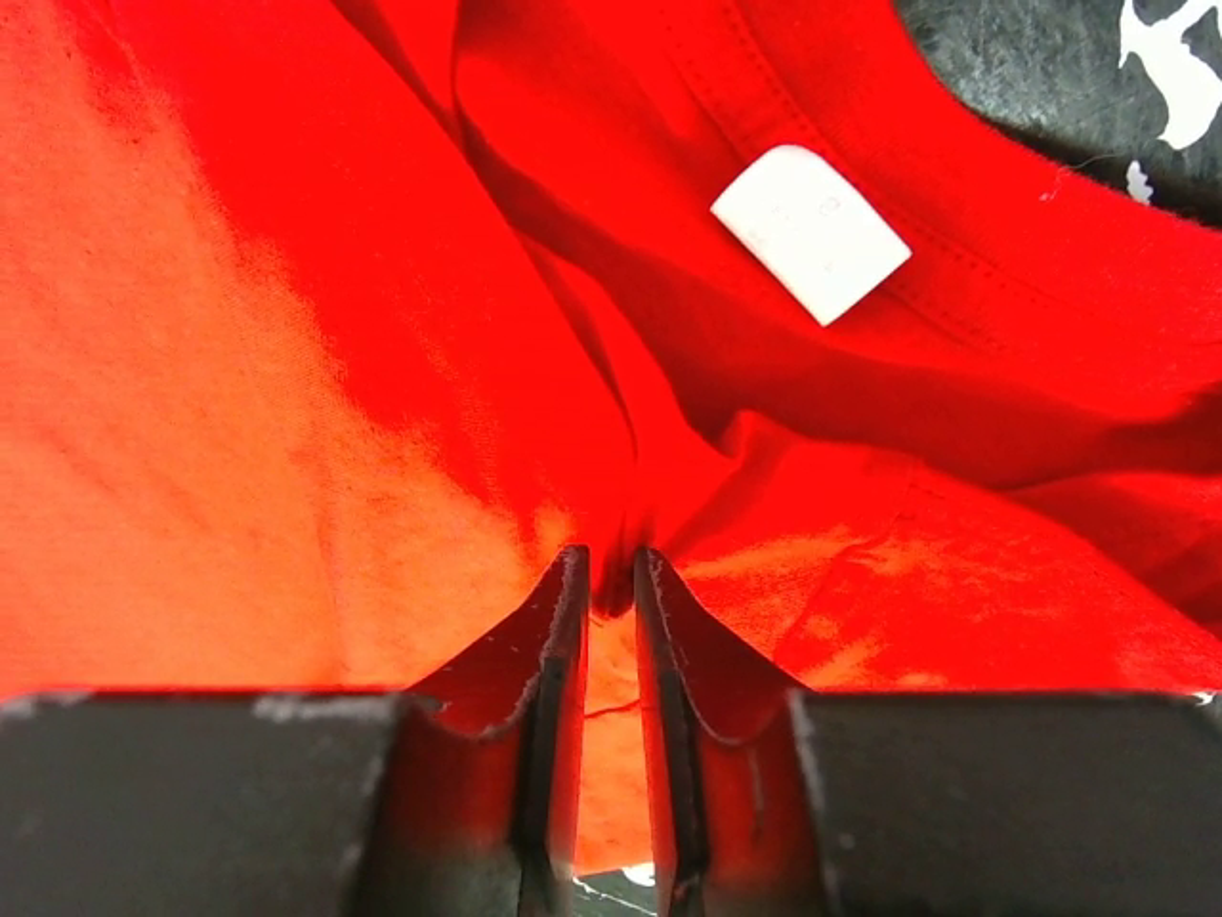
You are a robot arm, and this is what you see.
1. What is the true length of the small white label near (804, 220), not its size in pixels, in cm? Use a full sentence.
The true length of the small white label near (804, 220), not its pixel size, is 2.5 cm.
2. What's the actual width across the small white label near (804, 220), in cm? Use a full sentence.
Edge to edge, the small white label near (804, 220) spans 1.6 cm.
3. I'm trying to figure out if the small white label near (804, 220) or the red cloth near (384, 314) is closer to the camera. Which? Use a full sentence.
Looking at the small white label near (804, 220) and the red cloth near (384, 314), the camera sits closer to the small white label.
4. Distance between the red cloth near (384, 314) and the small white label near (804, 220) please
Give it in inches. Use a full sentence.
Going straight from the red cloth near (384, 314) to the small white label near (804, 220) covers 3.2 in.
